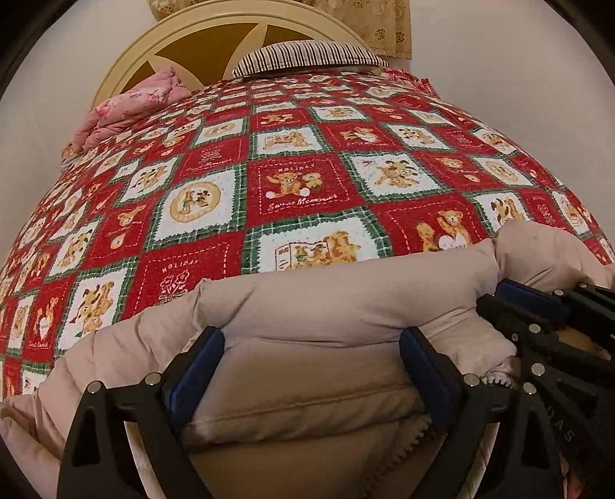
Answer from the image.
what is distance between the spot at pixel column 355, row 461 and the spot at pixel column 137, row 377
Measure in inches. Tell me briefly.
Roughly 3.6 in in a straight line.
The spot at pixel column 319, row 73 and the spot at pixel column 120, row 238: which one is nearer to the camera? Tell me briefly.
The spot at pixel column 120, row 238 is the nearer one.
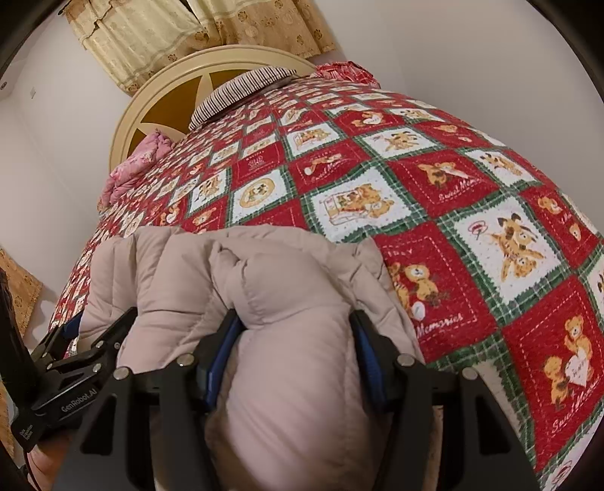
what is distance between the spot at pixel column 271, row 391 and the spot at pixel column 342, row 422
Measure in inches. Tell me briefly.
Roughly 1.0 in in a straight line.
The spot at pixel column 165, row 258 and the spot at pixel column 280, row 280: which one is nearer to the camera? Tell me briefly.
The spot at pixel column 280, row 280 is the nearer one.
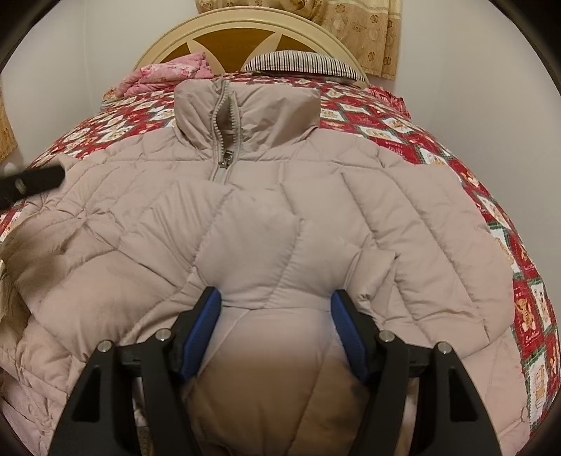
what is distance between the spot at pixel column 177, row 251 and the spot at pixel column 101, row 228
Measure in inches. Tell me briefly.
Roughly 2.6 in in a straight line.
The spot at pixel column 227, row 86 and the spot at pixel column 395, row 330: which one is nearer to the camera? Tell me briefly.
The spot at pixel column 395, row 330 is the nearer one.
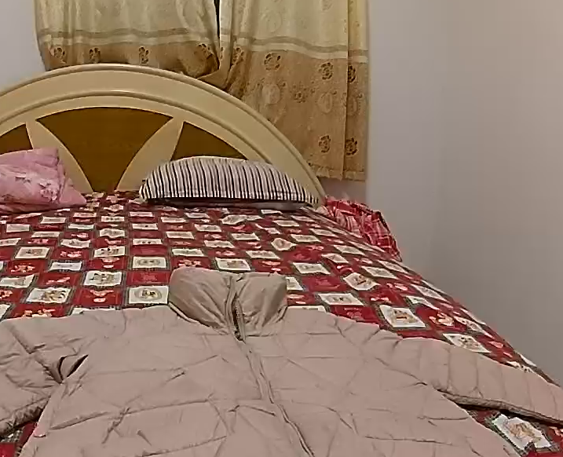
what is distance between the spot at pixel column 123, row 26 and the spot at pixel column 543, row 344
Measure in inches. Tell me briefly.
Roughly 79.4 in in a straight line.
The spot at pixel column 367, row 191 and the spot at pixel column 543, row 344: which one is nearer to the camera? Tell me briefly.
The spot at pixel column 543, row 344 is the nearer one.
